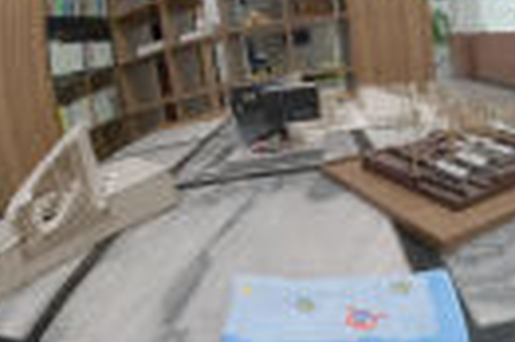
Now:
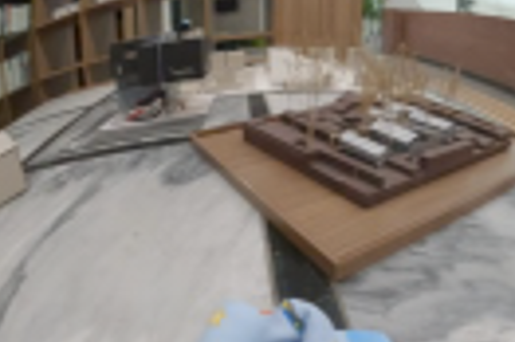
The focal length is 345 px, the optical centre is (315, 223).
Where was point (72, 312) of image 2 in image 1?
[268, 277]
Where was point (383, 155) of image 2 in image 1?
[466, 176]
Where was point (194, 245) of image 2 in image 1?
[347, 236]
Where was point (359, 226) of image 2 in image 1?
[454, 221]
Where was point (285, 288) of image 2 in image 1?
[411, 256]
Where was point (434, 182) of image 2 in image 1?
[502, 193]
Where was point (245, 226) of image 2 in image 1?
[379, 224]
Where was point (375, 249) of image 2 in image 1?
[465, 233]
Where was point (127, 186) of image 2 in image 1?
[279, 202]
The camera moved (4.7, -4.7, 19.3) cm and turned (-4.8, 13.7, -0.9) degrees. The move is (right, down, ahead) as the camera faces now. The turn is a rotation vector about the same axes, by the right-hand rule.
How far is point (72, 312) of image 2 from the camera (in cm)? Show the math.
In image 1: (268, 277)
Lens distortion: too large to triangulate
Depth by eye ≈ 24.6 cm
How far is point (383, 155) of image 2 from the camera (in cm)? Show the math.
In image 1: (466, 176)
Lens distortion: too large to triangulate
Depth by eye ≈ 43.7 cm
